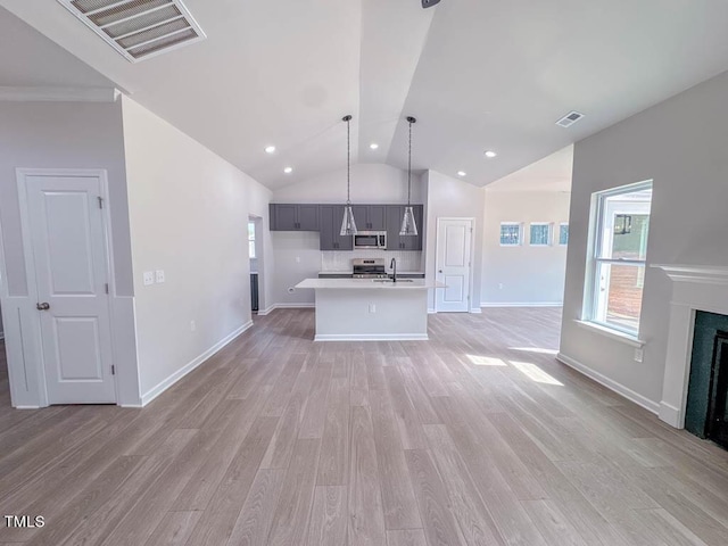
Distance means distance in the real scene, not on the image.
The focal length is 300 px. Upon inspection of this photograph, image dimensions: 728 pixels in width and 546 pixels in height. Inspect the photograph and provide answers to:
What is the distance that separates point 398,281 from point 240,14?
12.1 feet

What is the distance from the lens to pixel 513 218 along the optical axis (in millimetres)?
7016

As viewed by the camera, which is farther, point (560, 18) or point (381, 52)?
point (381, 52)

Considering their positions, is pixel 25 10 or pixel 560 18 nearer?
pixel 25 10

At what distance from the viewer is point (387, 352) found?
4113 mm

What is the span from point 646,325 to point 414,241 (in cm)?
443

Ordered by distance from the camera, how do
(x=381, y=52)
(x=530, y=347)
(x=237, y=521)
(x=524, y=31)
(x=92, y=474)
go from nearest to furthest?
(x=237, y=521) < (x=92, y=474) < (x=524, y=31) < (x=381, y=52) < (x=530, y=347)

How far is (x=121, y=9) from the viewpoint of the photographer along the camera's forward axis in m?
1.74

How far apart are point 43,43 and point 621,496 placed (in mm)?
4398

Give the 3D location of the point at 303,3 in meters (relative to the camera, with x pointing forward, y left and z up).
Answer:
(2.08, 0.42, 1.86)

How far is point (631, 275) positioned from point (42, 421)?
17.9 feet

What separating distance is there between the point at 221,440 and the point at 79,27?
2.81 metres

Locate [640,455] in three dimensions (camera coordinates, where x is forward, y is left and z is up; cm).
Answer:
(207, -191, -126)

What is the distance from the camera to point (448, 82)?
121 inches

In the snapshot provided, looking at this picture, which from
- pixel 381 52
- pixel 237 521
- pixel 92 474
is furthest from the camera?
pixel 381 52

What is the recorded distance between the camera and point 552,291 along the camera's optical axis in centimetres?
715

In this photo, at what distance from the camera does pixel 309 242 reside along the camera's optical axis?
22.7ft

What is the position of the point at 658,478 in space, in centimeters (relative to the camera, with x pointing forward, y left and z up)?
(186, -182, -127)

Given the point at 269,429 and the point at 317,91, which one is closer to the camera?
the point at 269,429

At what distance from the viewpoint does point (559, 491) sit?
5.75 ft

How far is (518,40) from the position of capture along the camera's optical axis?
2.31 metres

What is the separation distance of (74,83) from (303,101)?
1906 mm

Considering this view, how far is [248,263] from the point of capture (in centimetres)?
540
